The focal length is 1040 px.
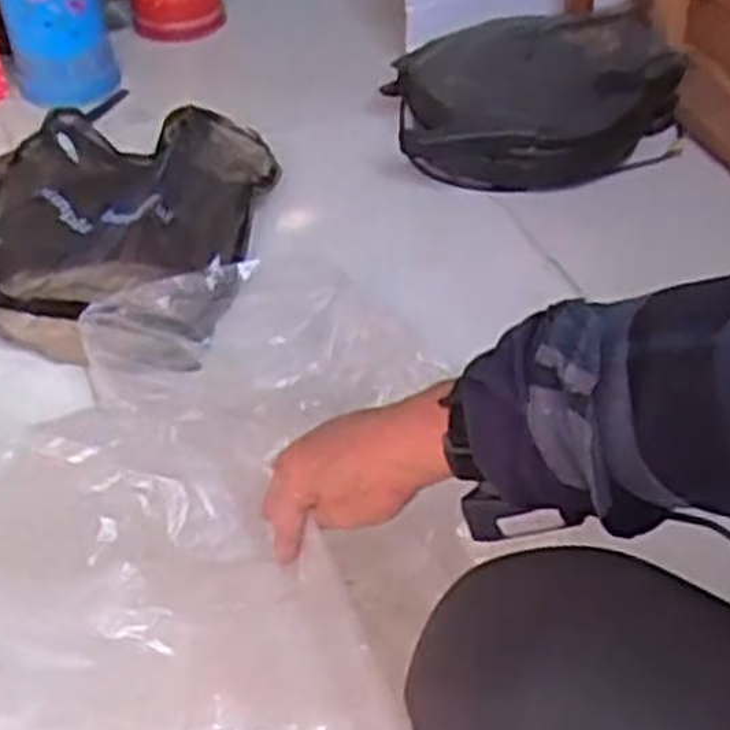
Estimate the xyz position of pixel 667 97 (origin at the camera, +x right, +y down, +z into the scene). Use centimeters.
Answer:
(43.5, -38.3, 148.6)

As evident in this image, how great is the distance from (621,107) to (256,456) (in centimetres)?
89.6

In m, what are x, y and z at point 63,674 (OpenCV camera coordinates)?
(-0.177, 0.183, 0.622)

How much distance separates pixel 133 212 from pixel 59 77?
0.386 m

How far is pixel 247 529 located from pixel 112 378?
42.8 centimetres

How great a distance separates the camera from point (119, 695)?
2.027 feet

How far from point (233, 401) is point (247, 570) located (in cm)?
39.1

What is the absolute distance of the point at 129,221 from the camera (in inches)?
49.21

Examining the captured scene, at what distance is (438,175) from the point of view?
4.642 ft

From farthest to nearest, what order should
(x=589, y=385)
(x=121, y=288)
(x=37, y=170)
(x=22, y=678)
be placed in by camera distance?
1. (x=37, y=170)
2. (x=121, y=288)
3. (x=22, y=678)
4. (x=589, y=385)

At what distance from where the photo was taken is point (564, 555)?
1.476ft

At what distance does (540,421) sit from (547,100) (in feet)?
3.270

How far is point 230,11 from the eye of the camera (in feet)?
5.367

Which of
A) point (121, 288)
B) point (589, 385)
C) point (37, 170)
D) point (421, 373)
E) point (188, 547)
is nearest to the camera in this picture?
point (589, 385)

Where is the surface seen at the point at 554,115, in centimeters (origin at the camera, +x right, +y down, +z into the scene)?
(25.0, -32.9, 137.5)

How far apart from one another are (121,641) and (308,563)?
122 mm

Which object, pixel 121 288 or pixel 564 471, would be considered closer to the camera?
pixel 564 471

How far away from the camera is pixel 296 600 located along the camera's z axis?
2.133 feet

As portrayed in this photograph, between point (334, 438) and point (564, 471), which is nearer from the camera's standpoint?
point (564, 471)

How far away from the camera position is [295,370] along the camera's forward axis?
3.625 feet

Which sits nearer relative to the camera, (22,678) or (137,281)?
(22,678)

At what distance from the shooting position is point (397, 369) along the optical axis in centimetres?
99.4

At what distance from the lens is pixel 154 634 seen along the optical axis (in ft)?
2.103
